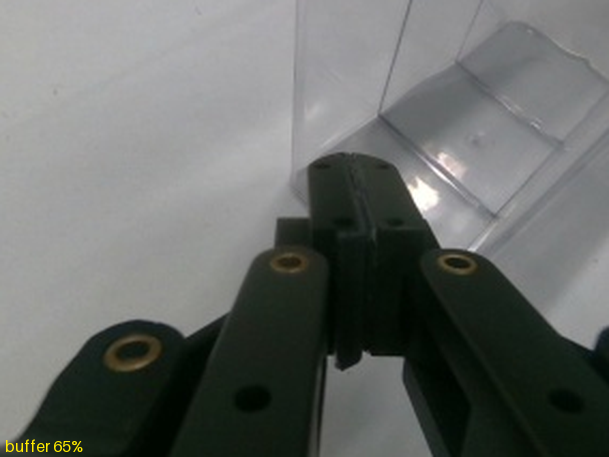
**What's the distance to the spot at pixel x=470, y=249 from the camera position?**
It's about 13.7 cm away.

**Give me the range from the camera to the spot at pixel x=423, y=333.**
Looks like 8.0 cm.

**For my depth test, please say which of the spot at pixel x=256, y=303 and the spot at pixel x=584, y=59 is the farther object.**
The spot at pixel x=584, y=59.

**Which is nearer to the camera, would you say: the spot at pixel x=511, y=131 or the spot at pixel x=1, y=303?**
The spot at pixel x=1, y=303, it seems.

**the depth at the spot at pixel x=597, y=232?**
14.3 cm.

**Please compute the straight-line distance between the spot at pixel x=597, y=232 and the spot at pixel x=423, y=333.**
Somewhere around 9.7 cm.

